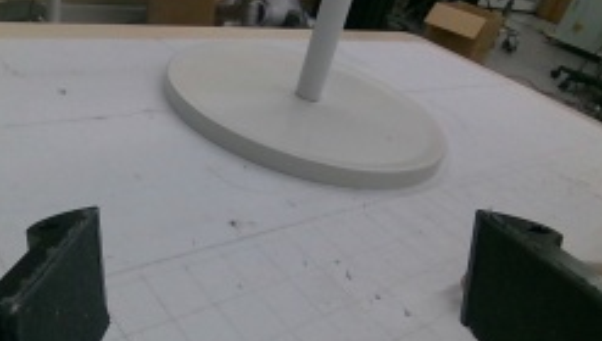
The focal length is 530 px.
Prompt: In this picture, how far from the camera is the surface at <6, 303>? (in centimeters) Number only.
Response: 6.2

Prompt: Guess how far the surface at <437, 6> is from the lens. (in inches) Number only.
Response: 118.5

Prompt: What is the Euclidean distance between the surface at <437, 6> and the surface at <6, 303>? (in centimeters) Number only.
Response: 316.8

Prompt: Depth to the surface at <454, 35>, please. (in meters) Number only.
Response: 3.008

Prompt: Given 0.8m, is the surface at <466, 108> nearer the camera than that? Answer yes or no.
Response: yes

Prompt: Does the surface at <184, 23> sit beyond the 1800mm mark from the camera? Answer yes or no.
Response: yes

